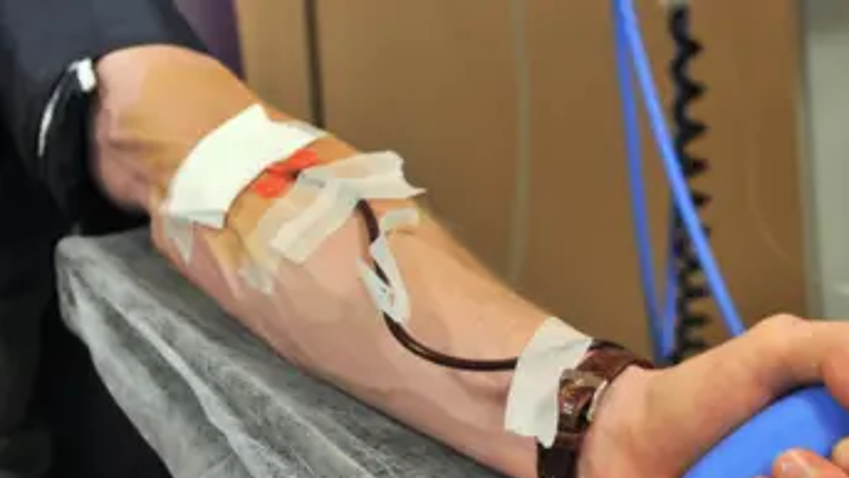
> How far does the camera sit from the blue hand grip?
72.6 centimetres
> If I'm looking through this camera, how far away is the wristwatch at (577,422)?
82.7 centimetres
